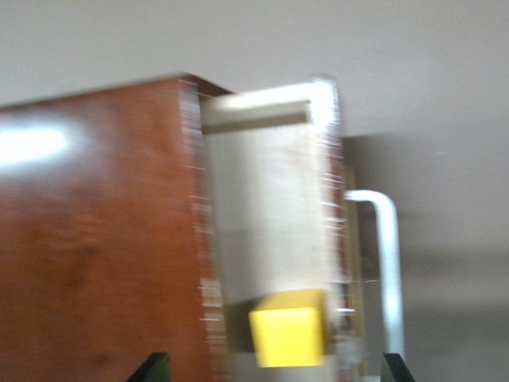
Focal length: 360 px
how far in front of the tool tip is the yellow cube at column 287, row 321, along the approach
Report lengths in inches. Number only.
4.4
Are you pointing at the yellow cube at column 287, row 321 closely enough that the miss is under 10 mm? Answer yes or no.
no
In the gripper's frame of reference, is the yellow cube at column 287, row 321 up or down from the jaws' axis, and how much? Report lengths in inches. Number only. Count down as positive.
0.9
